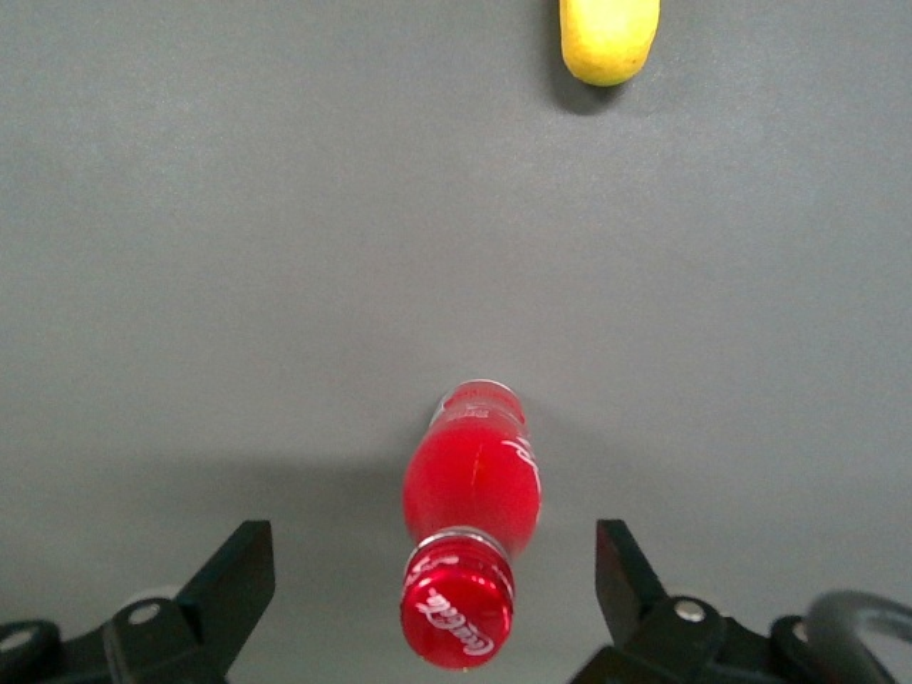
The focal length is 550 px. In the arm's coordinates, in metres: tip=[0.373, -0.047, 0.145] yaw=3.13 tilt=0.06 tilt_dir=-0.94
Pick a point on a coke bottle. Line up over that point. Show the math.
Coke bottle: pixel (470, 533)
Going straight down, the gripper lands at: (428, 531)
Offset right in the picture ≈ 0.012 m
Offset up in the picture ≈ 0.004 m
Picture right, in the arm's axes = (cos(yaw), sin(yaw)) = (cos(3.13), sin(3.13)) = (-1.000, 0.012)
Picture up, in the arm's axes = (-sin(yaw), cos(yaw)) = (-0.012, -1.000)
Move = offset right × picture right + offset up × picture up = 0.012 × (-1.000, 0.012) + 0.004 × (-0.012, -1.000) = (-0.012, -0.004) m
Goal = tip + move = (0.373, -0.047) + (-0.012, -0.004) = (0.361, -0.051) m
Distance to move = √((-0.012)² + (-0.004)²) = 0.013 m
Lined up before moving (within 0.02 m)? 0.013 < 0.02, so yes
